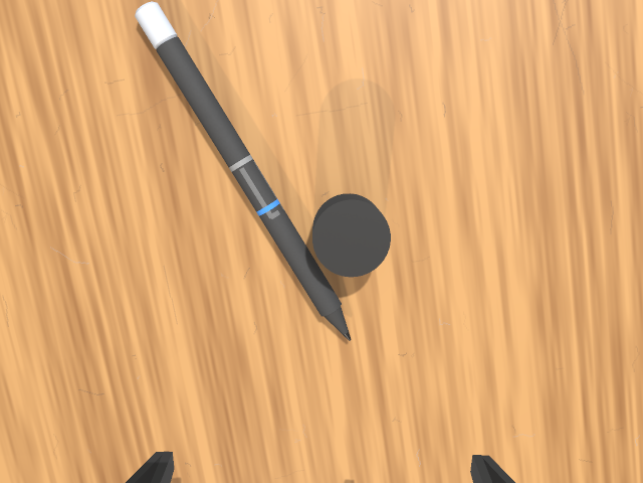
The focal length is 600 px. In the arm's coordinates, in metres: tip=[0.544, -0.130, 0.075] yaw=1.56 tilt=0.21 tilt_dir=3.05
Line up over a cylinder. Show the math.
Cylinder: pixel (351, 235)
Where the gripper would land: (318, 311)
Error right in the image ≈ 0.012 m
Error up in the image ≈ 0.034 m
Image right, in the arm's axes = (cos(yaw), sin(yaw)) = (cos(1.56), sin(1.56)) = (0.011, 1.000)
Image up, in the arm's axes = (-sin(yaw), cos(yaw)) = (-1.000, 0.011)
Move = error right × image right + error up × image up = 0.012 × (0.011, 1.000) + 0.034 × (-1.000, 0.011) = (-0.034, 0.012) m
Target = tip + move = (0.544, -0.130) + (-0.034, 0.012) = (0.510, -0.118) m
Distance to move = √((-0.034)² + 0.012²) = 0.036 m
Lined up already (within 0.02 m)? 0.036 ≥ 0.02, so no
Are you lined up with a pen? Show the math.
Pen: pixel (240, 162)
Where the gripper would land: (318, 311)
Error right in the image ≈ -0.029 m
Error up in the image ≈ 0.059 m
Image right, in the arm's axes = (cos(yaw), sin(yaw)) = (cos(1.56), sin(1.56)) = (0.011, 1.000)
Image up, in the arm's axes = (-sin(yaw), cos(yaw)) = (-1.000, 0.011)
Move = error right × image right + error up × image up = -0.029 × (0.011, 1.000) + 0.059 × (-1.000, 0.011) = (-0.059, -0.028) m
Target = tip + move = (0.544, -0.130) + (-0.059, -0.028) = (0.485, -0.158) m
Distance to move = √((-0.059)² + (-0.028)²) = 0.065 m
Lined up (within 0.02 m)? 0.065 ≥ 0.02, so no
